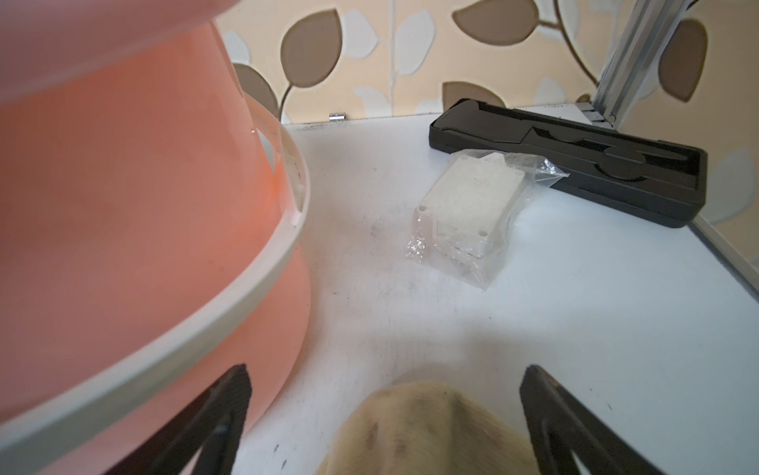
Relative to the end effector, the black moulded tray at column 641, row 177 falls on the right.
Relative to the end effector, the pale beige cloth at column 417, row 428 falls on the right.
Looking through the wrist camera, the vertical separation between the gripper's forward line and the black moulded tray is 0.025 m up.
The depth of the black moulded tray is 0.237 m.
For pointing at the pale beige cloth, the required shift in the wrist image is down.
For the fingertips to be even with the pale beige cloth, the arm must advance 0.011 m.
